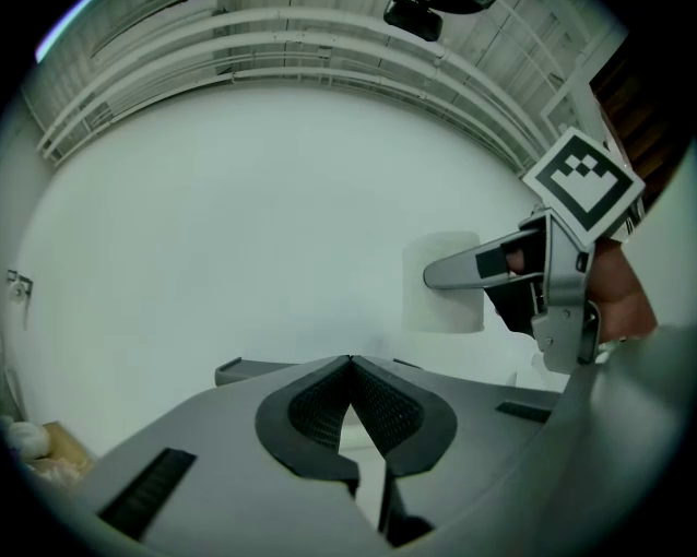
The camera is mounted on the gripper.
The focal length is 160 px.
Question: Next, the distance between the spot at (249, 355) and the spot at (215, 237).
[1] 421 mm
[2] 243 mm
[3] 81 mm
[4] 140 mm
Answer: [2]

Question: Estimate depth: the spot at (366, 297).
[1] 479 mm
[2] 315 mm
[3] 207 mm
[4] 136 mm
Answer: [2]

Question: How far into the scene is the spot at (215, 237), counting from the camera?
[1] 571 mm
[2] 281 mm
[3] 2368 mm
[4] 1163 mm
Answer: [2]

Question: Need depth of the spot at (308, 355) from the camera.
[1] 263 mm
[2] 70 mm
[3] 136 mm
Answer: [1]

Question: Calculate the distance from the spot at (305, 343) to the spot at (308, 355).
[1] 32 mm
[2] 21 mm
Answer: [2]

Question: Determine whether the spot at (434, 298) is positioned farther from the camera than the spot at (305, 343).
[1] No
[2] Yes
Answer: [1]

Question: please estimate depth for the spot at (271, 312)
[1] 129 mm
[2] 62 mm
[3] 269 mm
Answer: [3]

Question: Say the depth of the spot at (249, 355).
[1] 240 mm
[2] 153 mm
Answer: [1]

